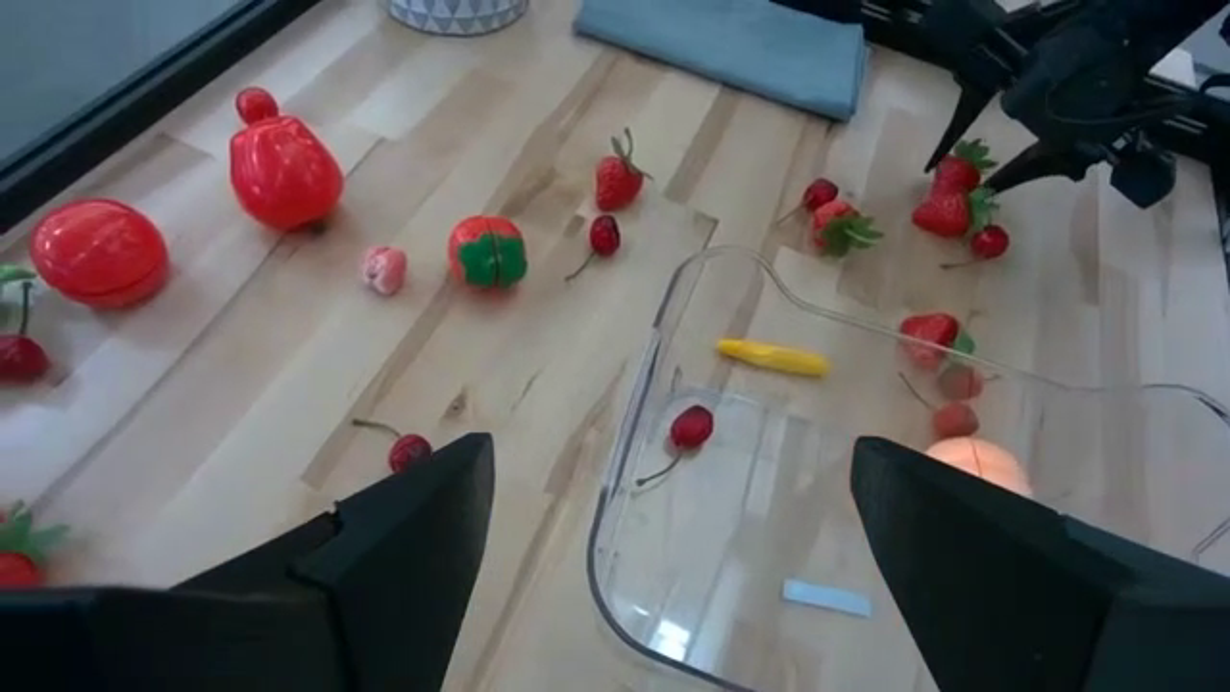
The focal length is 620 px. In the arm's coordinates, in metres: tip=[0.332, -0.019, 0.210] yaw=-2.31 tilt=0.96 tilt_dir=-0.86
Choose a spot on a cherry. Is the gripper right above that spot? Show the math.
Cherry: at (690, 427)
Spot straight below the gripper: (561, 652)
Gap right in the picture: about 0.059 m
Gap up in the picture: about 0.106 m
Picture right, in the arm's axes = (cos(yaw), sin(yaw)) = (cos(-2.31), sin(-2.31)) = (-0.674, -0.739)
Picture up, in the arm's axes = (-sin(yaw), cos(yaw)) = (0.739, -0.674)
Move = gap right * picture right + gap up * picture up = 0.059 * (-0.674, -0.739) + 0.106 * (0.739, -0.674) = (0.039, -0.115) m
Goal = tip + move = (0.332, -0.019) + (0.039, -0.115) = (0.371, -0.134) m
Length of the move = sqrt(0.039^2 + (-0.115)^2) = 0.121 m
Lined up (within 0.02 m)? 0.121 >= 0.02, so no
